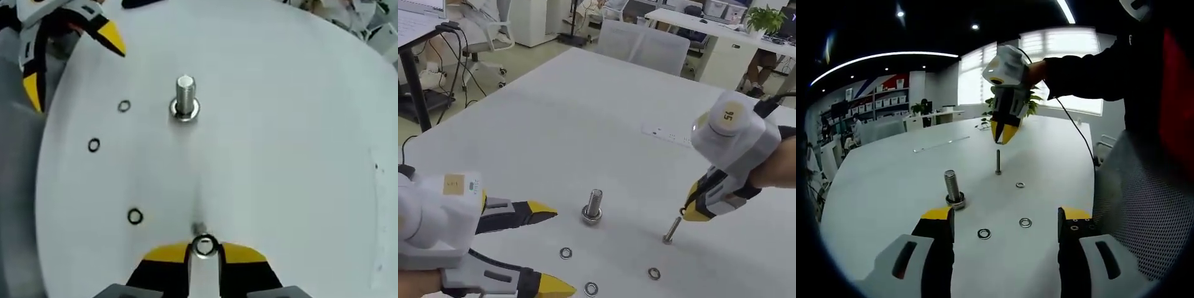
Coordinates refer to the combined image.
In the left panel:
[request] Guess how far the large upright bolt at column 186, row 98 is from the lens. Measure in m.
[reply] 0.186
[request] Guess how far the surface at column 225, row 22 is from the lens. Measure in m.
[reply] 0.304
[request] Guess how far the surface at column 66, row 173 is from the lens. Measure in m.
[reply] 0.198
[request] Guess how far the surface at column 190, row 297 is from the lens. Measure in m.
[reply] 0.167
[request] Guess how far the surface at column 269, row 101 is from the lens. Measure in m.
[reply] 0.252
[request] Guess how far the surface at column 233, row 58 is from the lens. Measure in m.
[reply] 0.272
